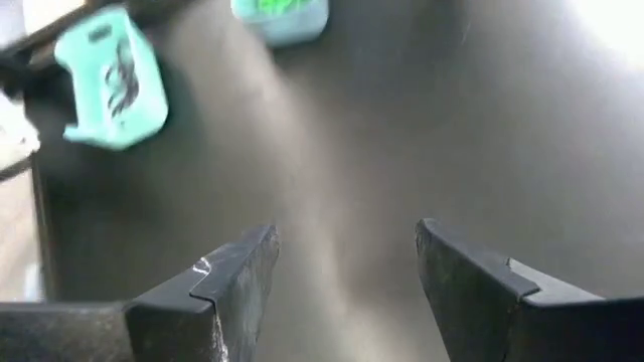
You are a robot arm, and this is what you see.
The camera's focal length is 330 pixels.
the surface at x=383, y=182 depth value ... 324 millimeters
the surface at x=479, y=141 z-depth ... 315 millimeters
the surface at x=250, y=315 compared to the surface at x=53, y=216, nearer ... the surface at x=250, y=315
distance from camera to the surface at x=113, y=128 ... 359 millimeters
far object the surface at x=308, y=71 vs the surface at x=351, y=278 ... the surface at x=308, y=71
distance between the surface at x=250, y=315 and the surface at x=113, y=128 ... 363 millimeters
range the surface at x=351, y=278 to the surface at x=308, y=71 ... 232 millimeters
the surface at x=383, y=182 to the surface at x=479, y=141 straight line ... 99 millimeters
